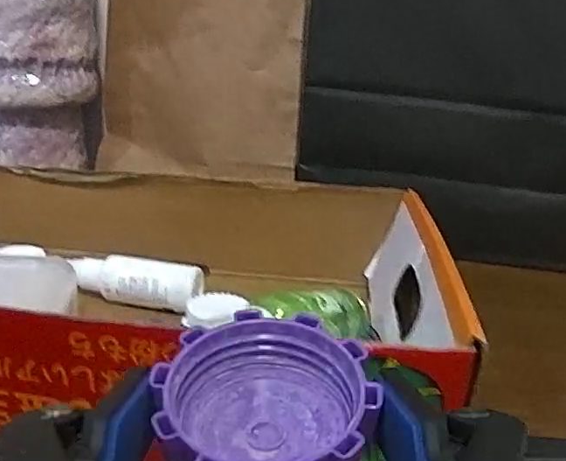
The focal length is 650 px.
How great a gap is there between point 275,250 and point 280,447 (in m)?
0.322

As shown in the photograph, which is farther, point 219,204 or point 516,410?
point 219,204

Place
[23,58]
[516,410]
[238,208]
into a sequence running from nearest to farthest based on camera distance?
[516,410] < [238,208] < [23,58]

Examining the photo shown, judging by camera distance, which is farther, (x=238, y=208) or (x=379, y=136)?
(x=379, y=136)

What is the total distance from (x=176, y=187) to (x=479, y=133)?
0.244 metres

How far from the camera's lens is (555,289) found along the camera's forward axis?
1.541ft

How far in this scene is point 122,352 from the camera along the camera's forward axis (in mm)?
226

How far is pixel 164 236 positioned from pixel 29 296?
6.13 inches

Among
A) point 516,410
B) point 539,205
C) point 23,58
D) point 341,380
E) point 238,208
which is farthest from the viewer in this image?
point 23,58

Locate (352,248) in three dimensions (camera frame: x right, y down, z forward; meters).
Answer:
(0.048, 0.013, 0.448)

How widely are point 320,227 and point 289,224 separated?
0.071 ft

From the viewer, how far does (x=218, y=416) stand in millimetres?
138

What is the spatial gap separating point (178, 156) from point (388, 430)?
503 mm

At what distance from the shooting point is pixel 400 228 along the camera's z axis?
0.413m

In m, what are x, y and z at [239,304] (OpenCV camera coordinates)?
(-0.025, 0.043, 0.373)

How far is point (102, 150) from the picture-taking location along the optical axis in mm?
638

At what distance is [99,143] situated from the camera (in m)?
0.686

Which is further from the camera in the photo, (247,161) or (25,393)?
(247,161)

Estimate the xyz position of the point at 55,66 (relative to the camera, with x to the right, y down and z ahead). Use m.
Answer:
(-0.214, -0.155, 0.573)

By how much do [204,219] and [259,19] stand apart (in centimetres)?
21.5

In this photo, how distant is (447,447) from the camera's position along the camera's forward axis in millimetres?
101

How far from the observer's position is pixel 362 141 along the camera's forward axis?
20.61 inches

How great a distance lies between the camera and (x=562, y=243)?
505 mm
